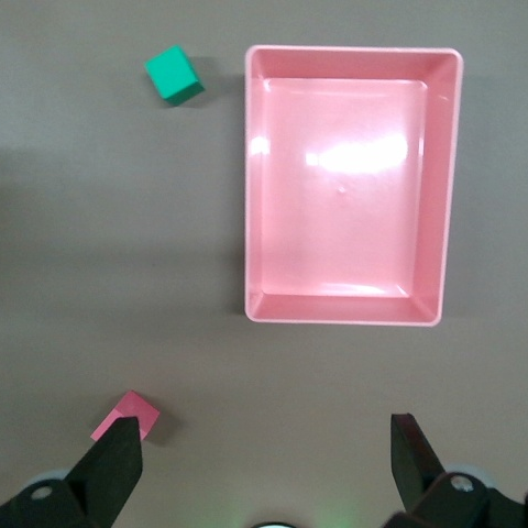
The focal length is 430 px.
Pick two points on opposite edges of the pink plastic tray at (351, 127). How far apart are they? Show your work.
Real size ≈ 32.5 cm
Edges: (350, 322), (354, 49)
Apparent size = sqrt((354 - 350)^2 + (322 - 49)^2) = 273 px
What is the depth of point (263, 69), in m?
0.535
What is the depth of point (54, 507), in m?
0.097
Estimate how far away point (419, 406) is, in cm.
65.2
